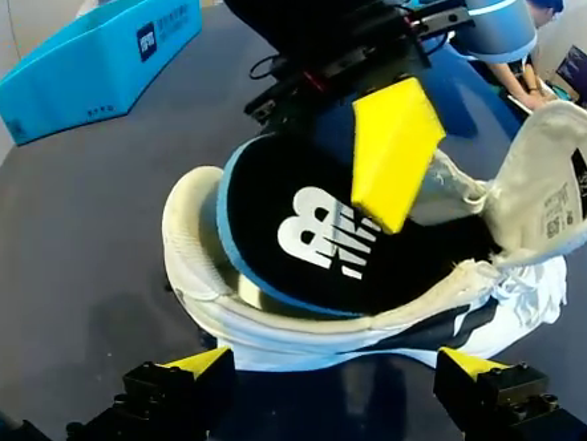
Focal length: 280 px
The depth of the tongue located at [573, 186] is 7.3 centimetres.
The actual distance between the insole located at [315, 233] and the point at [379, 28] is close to 9.5 centimetres.
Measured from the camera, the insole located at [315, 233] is 9.6 centimetres away.
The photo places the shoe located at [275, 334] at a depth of 10.1 centimetres.
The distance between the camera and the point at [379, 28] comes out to 10.0 centimetres.
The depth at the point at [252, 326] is 10.0 centimetres.
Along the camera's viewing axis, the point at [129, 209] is 23.6 centimetres out.
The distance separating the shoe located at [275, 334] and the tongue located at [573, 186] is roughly 14.0 centimetres.
